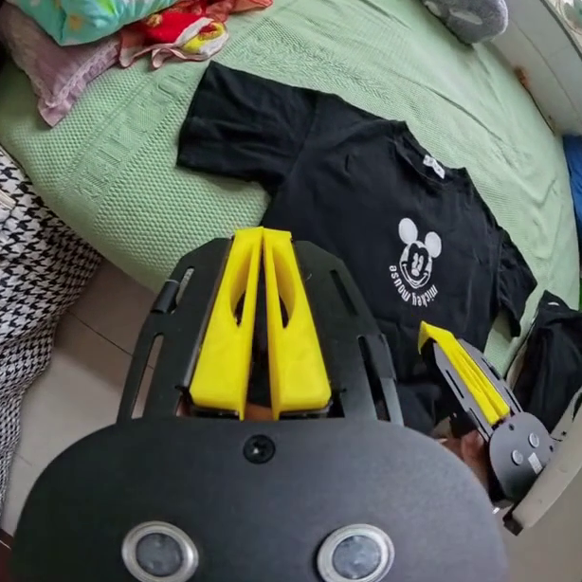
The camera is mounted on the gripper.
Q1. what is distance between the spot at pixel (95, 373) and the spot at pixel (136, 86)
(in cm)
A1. Roughly 95.2 cm

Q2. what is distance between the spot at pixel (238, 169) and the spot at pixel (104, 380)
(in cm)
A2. Roughly 91.6 cm

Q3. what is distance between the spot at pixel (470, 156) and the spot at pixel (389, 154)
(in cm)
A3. Roughly 35.1 cm

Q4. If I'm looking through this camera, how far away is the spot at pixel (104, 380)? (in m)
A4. Roughly 0.817 m

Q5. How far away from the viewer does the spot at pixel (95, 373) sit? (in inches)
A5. Roughly 31.7 in

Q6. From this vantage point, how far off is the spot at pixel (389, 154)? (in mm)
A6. Roughly 507 mm

